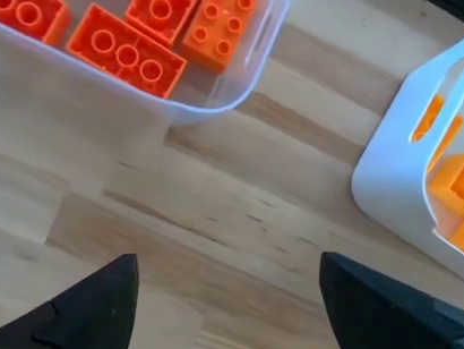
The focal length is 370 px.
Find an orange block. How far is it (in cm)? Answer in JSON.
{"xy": [106, 43], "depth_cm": 22.2}
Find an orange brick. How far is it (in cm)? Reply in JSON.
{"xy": [157, 16], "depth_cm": 22.6}
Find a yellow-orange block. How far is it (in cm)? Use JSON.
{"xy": [461, 164], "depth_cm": 25.6}
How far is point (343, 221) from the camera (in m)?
0.273
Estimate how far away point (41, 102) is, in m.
0.240
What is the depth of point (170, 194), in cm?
25.3
